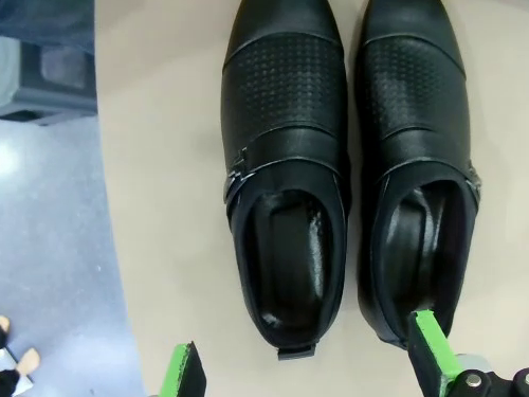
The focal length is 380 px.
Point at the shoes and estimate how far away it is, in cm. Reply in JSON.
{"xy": [289, 139], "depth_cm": 20.6}
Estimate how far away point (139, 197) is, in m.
0.317
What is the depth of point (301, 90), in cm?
21.7
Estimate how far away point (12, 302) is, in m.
1.496
